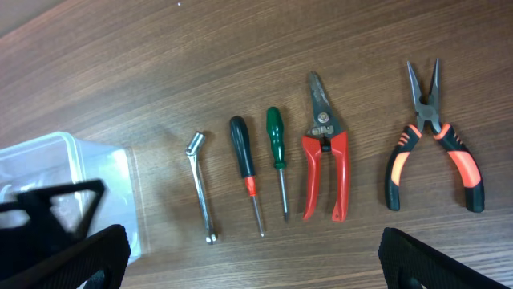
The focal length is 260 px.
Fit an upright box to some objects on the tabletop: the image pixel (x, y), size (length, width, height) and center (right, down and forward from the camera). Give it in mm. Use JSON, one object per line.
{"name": "red pruning shears", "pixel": [445, 134], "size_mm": [152, 88, 17], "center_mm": [178, -8, 273]}
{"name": "green screwdriver", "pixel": [275, 126], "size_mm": [135, 19, 18], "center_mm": [27, 23, 311]}

